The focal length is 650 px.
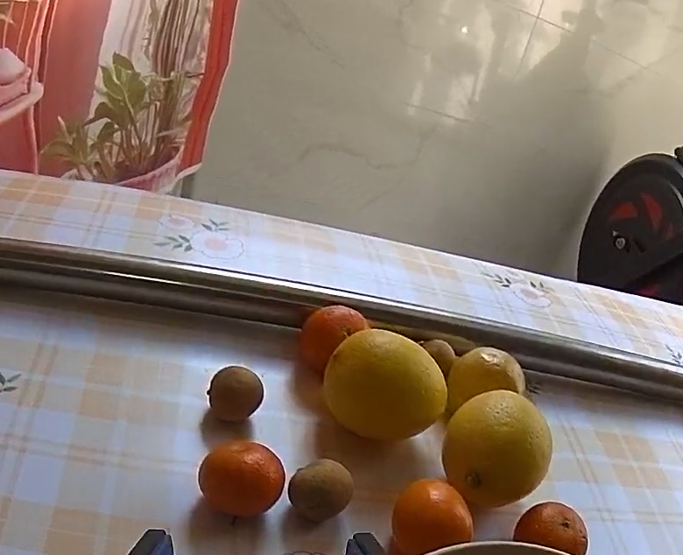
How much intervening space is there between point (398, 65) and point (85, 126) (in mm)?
756

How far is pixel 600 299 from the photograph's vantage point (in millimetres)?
600

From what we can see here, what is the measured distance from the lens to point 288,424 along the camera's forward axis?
1.060 ft

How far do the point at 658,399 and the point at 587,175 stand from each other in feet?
4.191

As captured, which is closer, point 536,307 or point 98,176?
point 536,307

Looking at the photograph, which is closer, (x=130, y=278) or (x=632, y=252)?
(x=130, y=278)

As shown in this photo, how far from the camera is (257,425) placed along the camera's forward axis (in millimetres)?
316

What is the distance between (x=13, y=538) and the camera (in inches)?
8.54

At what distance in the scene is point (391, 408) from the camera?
1.014ft

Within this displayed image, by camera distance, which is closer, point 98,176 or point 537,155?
point 98,176

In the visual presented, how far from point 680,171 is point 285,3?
890mm

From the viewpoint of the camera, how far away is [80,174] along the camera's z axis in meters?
0.951

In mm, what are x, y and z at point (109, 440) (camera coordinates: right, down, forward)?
(-105, 73, 277)

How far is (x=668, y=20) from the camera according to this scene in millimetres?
1421

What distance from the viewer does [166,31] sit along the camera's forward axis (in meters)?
0.992

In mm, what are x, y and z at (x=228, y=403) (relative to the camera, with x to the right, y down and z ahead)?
(-53, 59, 304)

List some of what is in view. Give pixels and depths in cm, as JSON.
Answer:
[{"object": "exercise bike", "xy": [670, 219], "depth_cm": 126.7}, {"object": "kiwi", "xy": [320, 488], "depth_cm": 26.8}, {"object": "big lemon", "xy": [385, 382], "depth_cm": 30.9}, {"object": "long metal pole", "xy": [93, 264], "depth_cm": 35.2}, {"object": "plate", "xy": [488, 552], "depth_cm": 25.5}, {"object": "tangerine", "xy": [241, 476], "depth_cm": 25.1}]

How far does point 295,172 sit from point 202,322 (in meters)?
1.155
